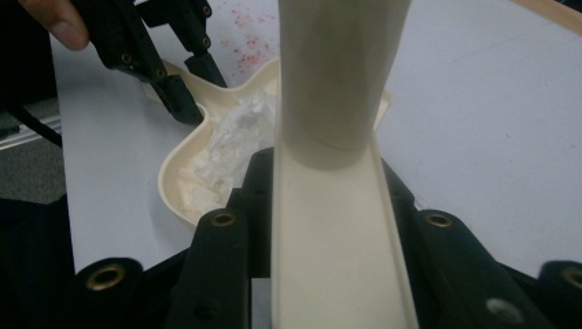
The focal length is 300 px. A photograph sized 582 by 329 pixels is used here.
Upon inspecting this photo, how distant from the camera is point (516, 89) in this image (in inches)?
10.39

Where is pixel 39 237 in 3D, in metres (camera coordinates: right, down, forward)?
(-0.194, 0.057, 0.229)

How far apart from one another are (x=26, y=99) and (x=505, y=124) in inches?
65.38

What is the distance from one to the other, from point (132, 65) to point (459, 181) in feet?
0.751

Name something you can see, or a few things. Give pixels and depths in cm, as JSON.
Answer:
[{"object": "dustpan", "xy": [179, 185], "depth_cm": 19.0}]

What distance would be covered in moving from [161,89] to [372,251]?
181mm

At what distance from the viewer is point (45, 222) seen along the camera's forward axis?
24.2cm

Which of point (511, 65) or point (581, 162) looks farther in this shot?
point (511, 65)

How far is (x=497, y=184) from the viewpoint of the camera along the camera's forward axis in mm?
206

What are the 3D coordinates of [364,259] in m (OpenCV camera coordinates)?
(0.017, 0.022, 0.068)

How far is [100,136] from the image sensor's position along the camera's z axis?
0.227 m

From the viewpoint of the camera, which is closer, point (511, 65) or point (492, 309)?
point (492, 309)

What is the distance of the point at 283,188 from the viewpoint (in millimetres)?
81

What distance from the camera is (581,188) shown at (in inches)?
8.06

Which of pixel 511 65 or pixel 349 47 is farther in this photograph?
pixel 511 65

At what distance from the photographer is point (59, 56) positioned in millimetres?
283

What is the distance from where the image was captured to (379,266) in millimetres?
67

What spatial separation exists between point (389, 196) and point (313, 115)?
2.9 cm
